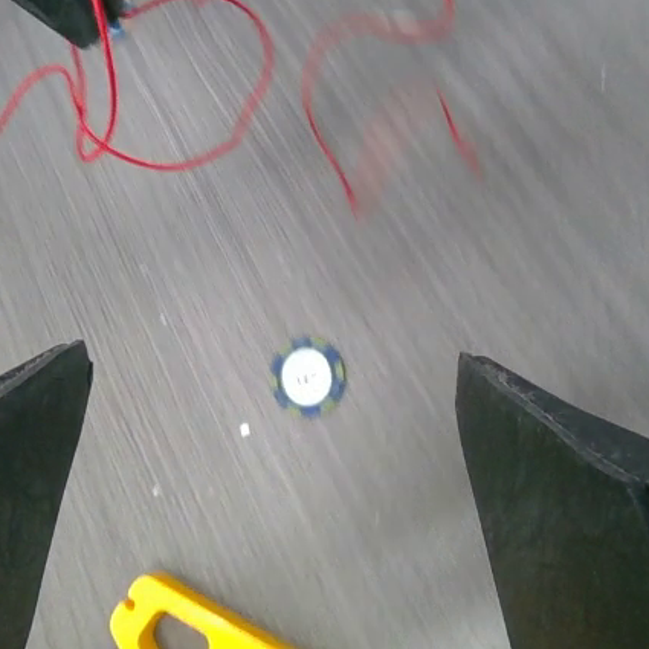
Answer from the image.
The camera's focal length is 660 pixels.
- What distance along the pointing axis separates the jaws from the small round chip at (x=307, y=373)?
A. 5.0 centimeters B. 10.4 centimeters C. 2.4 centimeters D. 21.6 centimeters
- B.
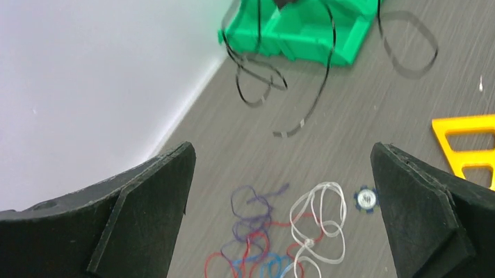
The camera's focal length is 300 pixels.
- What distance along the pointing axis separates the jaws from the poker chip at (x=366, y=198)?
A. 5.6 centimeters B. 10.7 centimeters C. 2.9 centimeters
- B.
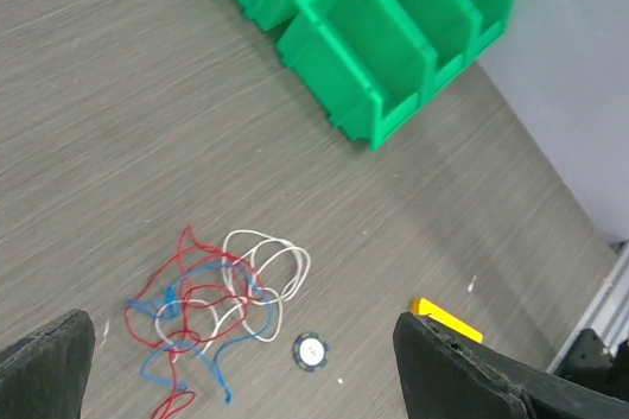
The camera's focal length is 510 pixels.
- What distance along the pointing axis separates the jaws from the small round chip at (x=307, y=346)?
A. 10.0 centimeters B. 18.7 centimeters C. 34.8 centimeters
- B.
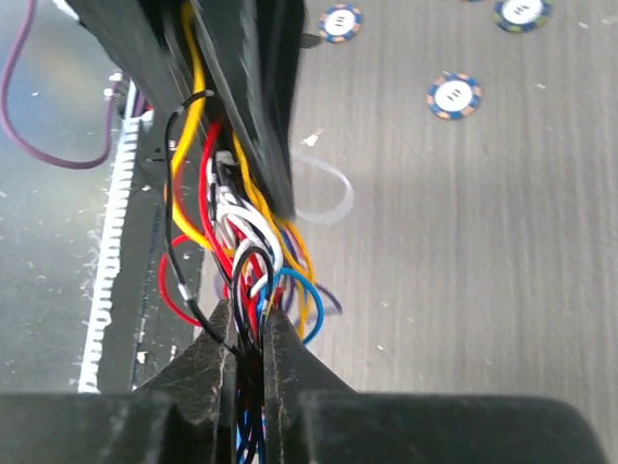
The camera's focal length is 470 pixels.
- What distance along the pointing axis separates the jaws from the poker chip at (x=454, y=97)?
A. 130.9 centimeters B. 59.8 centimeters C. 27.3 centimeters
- C.
